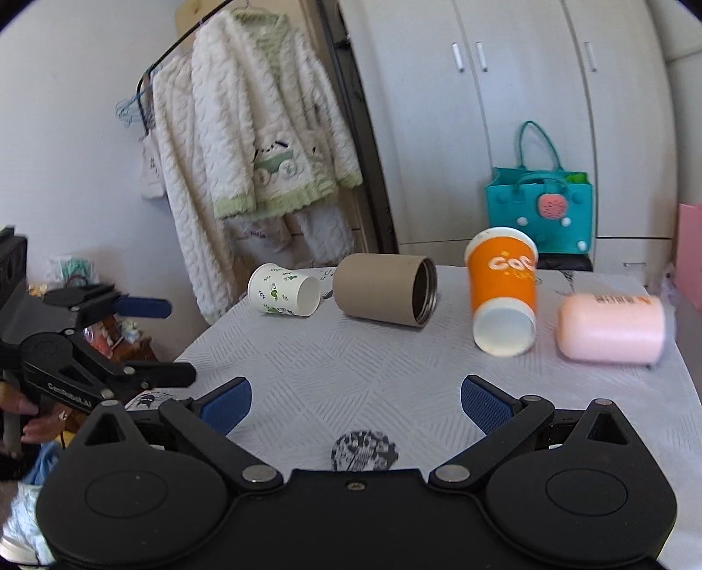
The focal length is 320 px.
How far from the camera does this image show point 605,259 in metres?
0.857

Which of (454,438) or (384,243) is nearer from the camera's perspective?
(454,438)

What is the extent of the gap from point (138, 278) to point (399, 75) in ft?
4.255

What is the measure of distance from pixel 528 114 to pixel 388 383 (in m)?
0.926

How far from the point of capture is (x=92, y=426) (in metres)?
0.061

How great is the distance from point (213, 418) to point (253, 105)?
822 mm

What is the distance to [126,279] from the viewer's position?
115.3cm

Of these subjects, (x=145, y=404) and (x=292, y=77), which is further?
(x=292, y=77)

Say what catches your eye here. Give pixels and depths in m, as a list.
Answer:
- orange cup [503,291]: 0.260 m
- white fleece robe [259,144]: 0.724 m
- tan cup [384,289]: 0.329 m
- pink cup [611,329]: 0.205 m
- teal handbag [542,215]: 0.681 m
- grey-clothed table [351,351]: 0.334 m

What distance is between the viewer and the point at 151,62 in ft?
3.243

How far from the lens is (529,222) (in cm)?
73.5

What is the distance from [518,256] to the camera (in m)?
0.293

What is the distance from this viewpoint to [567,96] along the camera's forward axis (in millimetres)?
653

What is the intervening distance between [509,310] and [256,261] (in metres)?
1.397

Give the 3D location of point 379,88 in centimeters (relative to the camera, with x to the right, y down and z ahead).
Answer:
(8.5, -68.5, 85.2)

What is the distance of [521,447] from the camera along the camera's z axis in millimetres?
63

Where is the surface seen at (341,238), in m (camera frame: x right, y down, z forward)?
(-0.040, -0.252, 1.174)

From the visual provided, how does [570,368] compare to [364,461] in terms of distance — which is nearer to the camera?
[364,461]
